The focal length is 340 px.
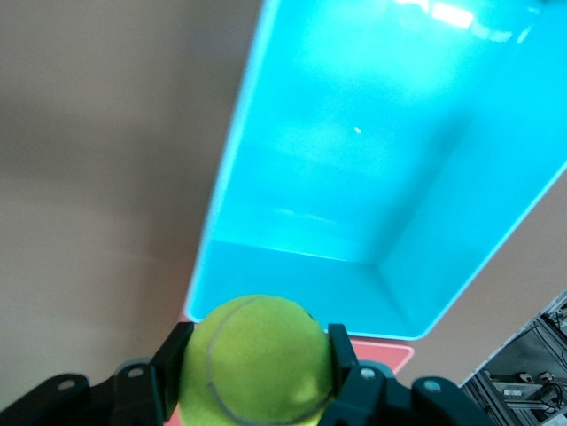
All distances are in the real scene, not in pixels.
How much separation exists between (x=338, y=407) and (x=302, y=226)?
28.7 centimetres

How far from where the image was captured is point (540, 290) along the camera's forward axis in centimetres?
53.4

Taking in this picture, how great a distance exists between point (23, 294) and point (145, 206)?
17.7cm

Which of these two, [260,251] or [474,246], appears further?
[260,251]

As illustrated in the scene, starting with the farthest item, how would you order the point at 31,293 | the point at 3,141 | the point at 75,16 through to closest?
1. the point at 31,293
2. the point at 3,141
3. the point at 75,16

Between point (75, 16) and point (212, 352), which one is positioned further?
point (75, 16)

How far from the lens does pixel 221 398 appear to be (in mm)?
115

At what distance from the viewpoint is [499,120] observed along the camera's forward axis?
1.008ft

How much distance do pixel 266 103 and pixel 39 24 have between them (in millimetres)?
168

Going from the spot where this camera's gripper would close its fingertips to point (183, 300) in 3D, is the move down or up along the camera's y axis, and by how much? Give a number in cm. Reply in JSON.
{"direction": "down", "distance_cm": 4.3}

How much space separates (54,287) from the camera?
1.201 feet

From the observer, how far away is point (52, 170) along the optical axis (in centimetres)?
29.3

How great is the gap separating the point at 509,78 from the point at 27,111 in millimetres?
405

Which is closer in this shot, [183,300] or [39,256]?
[39,256]

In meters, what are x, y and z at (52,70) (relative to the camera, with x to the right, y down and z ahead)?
(-0.172, -0.106, 0.251)

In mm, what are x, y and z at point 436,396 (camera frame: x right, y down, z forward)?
(44, 53, 99)

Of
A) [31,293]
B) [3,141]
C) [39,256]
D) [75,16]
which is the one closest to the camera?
[75,16]

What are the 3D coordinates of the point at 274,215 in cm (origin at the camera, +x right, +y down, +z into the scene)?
(-1.2, 0.1, 36.0)

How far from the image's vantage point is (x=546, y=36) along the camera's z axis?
280 millimetres

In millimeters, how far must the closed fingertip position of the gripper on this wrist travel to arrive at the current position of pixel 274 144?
196

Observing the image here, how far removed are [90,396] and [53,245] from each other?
0.284 m

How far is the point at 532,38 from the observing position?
0.290 metres

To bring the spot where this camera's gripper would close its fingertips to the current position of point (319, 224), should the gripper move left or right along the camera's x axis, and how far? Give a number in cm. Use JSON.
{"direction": "right", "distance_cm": 4.8}

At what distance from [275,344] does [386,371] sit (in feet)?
0.129

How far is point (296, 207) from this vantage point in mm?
360

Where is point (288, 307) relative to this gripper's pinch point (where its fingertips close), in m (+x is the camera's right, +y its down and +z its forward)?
(0.012, -0.022, -0.024)

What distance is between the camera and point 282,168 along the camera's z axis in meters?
0.331
